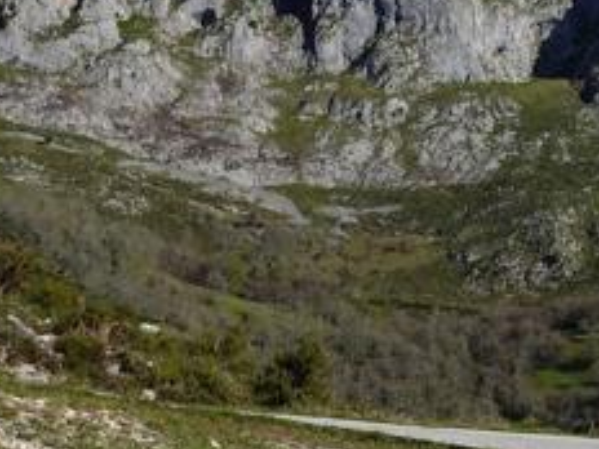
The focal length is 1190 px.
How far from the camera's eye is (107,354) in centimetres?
3318

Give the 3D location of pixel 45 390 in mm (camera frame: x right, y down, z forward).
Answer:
(-3939, 2620, 19599)

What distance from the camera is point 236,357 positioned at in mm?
42999

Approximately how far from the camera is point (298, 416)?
98.8ft

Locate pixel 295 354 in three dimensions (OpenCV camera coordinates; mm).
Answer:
(-81, 4544, 42093)

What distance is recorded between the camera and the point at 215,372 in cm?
3637

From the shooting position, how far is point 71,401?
59.9ft

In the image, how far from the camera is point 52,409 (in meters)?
17.0

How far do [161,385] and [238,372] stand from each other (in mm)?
8237

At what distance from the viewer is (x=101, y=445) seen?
49.9 ft

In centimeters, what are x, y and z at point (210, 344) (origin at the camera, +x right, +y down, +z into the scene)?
(-302, 418, 4252)

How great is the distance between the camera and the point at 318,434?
22.6 metres

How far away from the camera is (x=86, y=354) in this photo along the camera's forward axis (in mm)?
31980
